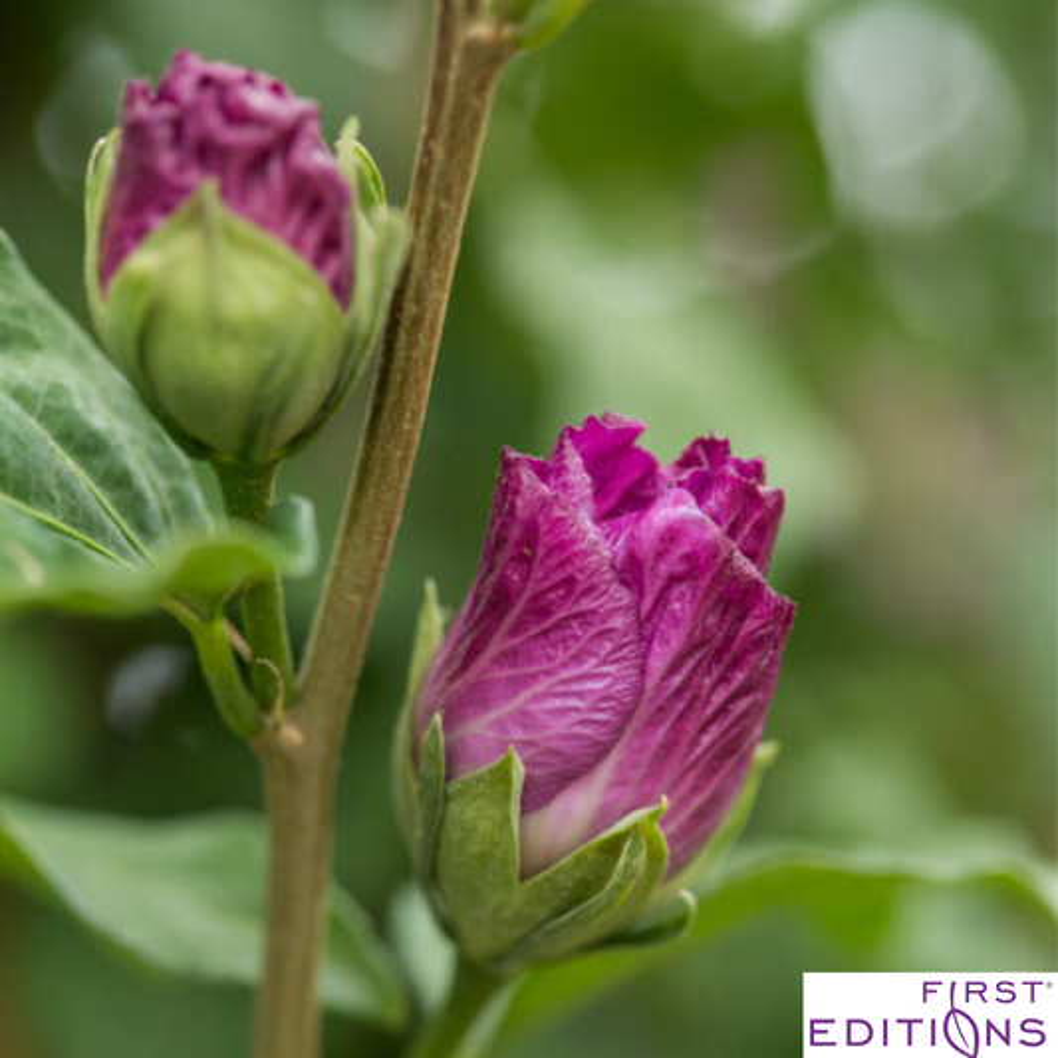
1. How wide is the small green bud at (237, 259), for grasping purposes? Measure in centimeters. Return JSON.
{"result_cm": 2.1}
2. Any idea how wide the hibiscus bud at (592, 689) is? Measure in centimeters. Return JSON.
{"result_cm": 2.6}
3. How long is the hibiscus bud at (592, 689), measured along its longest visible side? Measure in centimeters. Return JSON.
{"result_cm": 4.2}
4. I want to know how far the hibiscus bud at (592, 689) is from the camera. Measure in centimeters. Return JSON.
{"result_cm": 17.9}
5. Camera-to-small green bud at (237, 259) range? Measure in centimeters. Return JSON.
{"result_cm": 15.7}
